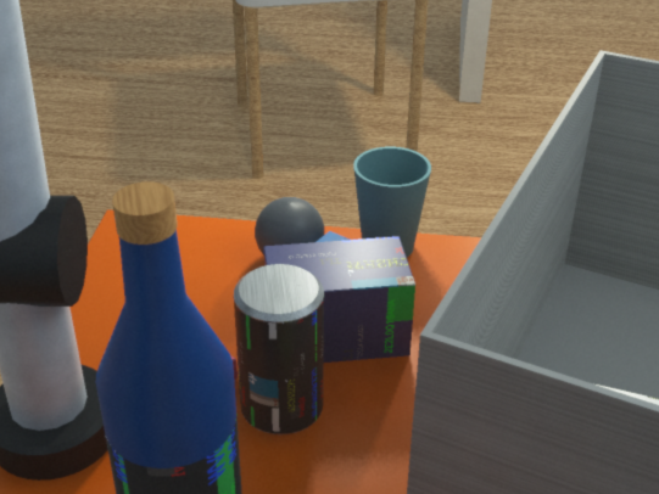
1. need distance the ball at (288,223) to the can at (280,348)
About 21.1cm apart.
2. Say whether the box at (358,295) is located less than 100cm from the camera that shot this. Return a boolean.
true
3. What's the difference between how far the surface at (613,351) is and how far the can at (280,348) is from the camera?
13.6cm farther.
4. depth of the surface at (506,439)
Maybe 51.5cm.
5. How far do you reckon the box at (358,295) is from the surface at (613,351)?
roughly 22.9cm
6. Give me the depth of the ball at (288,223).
87.0cm or so.
